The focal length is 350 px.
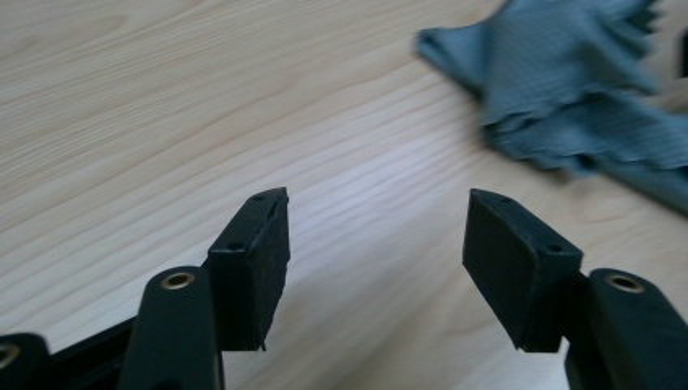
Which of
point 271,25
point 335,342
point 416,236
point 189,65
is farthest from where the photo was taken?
point 271,25

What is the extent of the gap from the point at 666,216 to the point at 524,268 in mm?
125

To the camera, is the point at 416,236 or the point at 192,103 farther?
the point at 192,103

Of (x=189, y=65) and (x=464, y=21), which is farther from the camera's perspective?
(x=464, y=21)

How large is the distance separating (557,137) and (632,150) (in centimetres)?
3.1

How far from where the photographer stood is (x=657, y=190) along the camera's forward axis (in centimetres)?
14.9

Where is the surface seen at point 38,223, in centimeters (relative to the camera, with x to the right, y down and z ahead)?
(-11.0, 1.0, 12.5)

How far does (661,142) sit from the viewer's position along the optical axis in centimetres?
14.5

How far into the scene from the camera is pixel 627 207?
148mm

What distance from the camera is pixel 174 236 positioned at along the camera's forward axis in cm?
12.6

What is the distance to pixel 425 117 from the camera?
0.550 feet

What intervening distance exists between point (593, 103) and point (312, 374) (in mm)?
161

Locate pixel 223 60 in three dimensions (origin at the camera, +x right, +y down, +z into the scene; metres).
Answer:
(-0.062, -0.068, 0.179)

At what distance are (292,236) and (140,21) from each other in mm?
156

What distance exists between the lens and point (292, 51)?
7.34 inches

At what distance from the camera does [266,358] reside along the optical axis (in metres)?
0.108

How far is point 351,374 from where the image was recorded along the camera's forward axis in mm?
107
